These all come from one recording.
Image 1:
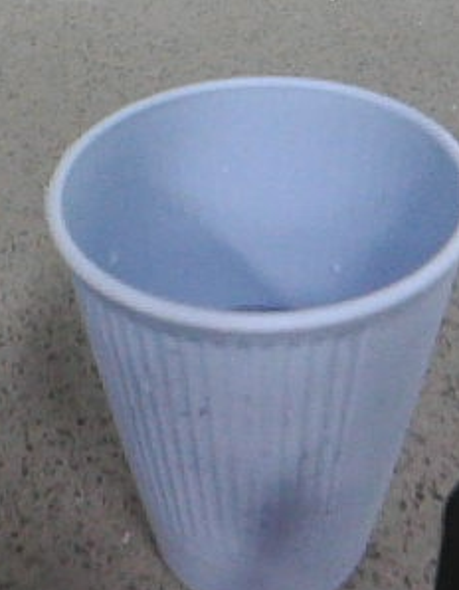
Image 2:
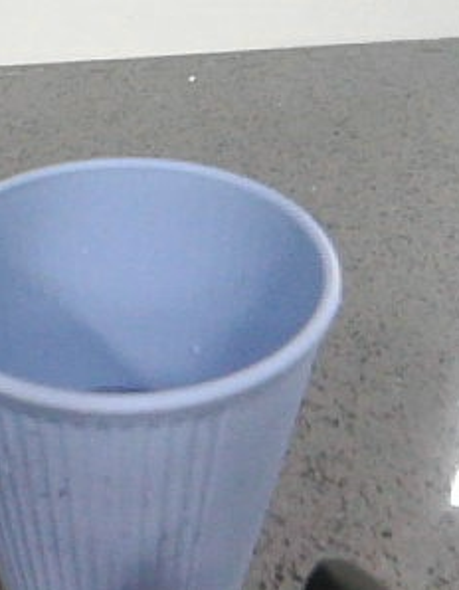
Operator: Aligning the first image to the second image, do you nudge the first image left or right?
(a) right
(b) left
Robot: b
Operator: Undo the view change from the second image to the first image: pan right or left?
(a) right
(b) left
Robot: a
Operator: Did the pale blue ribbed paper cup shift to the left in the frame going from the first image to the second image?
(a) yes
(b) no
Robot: a
